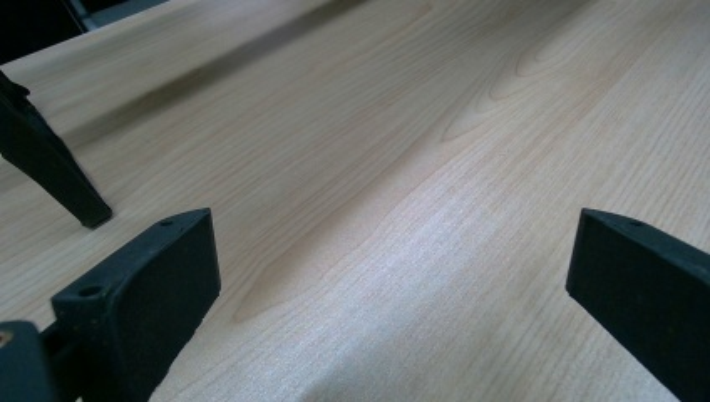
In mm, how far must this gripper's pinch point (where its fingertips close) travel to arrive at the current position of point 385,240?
39

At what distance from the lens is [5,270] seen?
6.91 inches

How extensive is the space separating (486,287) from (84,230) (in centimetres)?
19.7

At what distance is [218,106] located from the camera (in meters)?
0.256

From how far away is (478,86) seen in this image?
0.721ft

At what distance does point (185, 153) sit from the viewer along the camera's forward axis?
221 mm

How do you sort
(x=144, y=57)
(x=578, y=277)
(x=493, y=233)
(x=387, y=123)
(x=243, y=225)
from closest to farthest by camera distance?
(x=578, y=277) < (x=493, y=233) < (x=243, y=225) < (x=387, y=123) < (x=144, y=57)

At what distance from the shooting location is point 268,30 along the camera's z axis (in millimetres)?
344

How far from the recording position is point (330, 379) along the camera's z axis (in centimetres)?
11.7

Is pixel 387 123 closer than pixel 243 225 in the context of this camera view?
No

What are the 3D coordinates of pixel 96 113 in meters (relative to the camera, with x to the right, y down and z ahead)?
(-0.201, -0.069, 0.280)

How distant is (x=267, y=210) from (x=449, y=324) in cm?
9.9

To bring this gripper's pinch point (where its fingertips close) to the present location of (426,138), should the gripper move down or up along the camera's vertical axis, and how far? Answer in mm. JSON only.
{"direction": "up", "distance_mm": 41}

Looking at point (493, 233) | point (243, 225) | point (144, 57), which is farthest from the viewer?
point (144, 57)

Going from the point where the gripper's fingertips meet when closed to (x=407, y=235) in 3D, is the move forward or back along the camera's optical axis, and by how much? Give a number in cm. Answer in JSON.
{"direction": "forward", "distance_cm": 3.8}

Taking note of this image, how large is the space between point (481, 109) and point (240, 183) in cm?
13.9

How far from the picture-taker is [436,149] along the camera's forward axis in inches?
7.32

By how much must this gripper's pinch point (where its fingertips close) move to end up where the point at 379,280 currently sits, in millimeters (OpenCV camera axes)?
(0, 23, 25)

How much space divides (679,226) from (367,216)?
0.118 m

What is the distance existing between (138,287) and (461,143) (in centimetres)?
16.0

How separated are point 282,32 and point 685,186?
0.313m

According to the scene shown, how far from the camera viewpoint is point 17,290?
0.165m

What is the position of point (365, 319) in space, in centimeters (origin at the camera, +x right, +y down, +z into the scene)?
(0.4, 4.2, 12.9)

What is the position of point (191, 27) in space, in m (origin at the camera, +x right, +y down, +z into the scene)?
(-0.175, -0.186, 0.387)

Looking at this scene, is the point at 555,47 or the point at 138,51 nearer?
the point at 555,47

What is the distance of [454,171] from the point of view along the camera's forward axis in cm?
17.3

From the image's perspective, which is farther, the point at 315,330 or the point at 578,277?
the point at 315,330
